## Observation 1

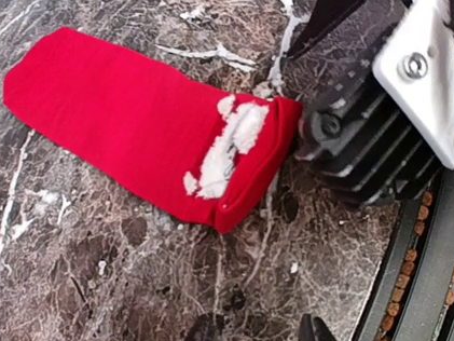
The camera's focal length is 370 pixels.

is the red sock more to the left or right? left
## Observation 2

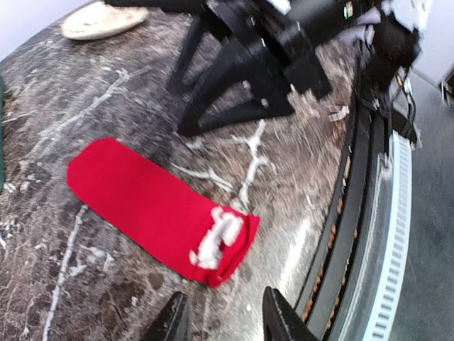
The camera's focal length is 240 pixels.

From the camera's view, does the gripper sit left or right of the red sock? right
